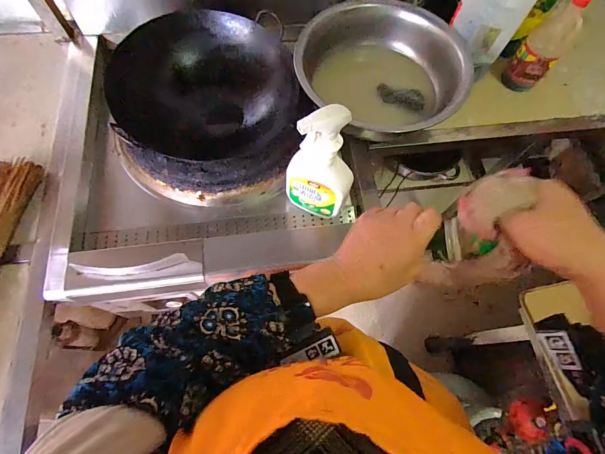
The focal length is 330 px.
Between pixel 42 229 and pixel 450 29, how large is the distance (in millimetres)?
946

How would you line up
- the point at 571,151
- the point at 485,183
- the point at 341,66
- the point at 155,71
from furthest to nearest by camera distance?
the point at 571,151 → the point at 341,66 → the point at 155,71 → the point at 485,183

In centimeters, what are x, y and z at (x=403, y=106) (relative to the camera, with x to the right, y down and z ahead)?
(23.4, -27.8, 77.3)

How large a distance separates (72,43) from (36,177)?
0.394 m

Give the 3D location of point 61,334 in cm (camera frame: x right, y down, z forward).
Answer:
(-68.5, 30.5, 95.0)

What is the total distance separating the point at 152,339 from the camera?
291mm

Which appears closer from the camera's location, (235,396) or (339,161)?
(235,396)

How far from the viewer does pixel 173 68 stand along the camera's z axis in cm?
70.6

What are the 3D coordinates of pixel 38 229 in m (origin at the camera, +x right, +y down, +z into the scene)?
(-0.508, 0.005, 0.644)

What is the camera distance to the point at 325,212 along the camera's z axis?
69.2cm

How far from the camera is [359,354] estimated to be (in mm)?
350

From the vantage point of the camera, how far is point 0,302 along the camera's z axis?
60.7cm

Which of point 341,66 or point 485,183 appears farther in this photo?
point 341,66

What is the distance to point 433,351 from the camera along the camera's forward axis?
126.3 centimetres

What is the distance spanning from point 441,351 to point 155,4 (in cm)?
145.9

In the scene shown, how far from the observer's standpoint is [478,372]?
3.900 ft

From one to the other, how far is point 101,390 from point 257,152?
52.3cm

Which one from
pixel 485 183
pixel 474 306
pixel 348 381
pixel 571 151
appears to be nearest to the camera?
pixel 348 381

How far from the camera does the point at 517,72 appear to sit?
2.557ft

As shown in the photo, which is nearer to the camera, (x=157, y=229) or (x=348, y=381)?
(x=348, y=381)

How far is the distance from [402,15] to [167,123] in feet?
1.859

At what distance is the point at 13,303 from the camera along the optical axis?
2.043 feet

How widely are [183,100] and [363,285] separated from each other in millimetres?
596
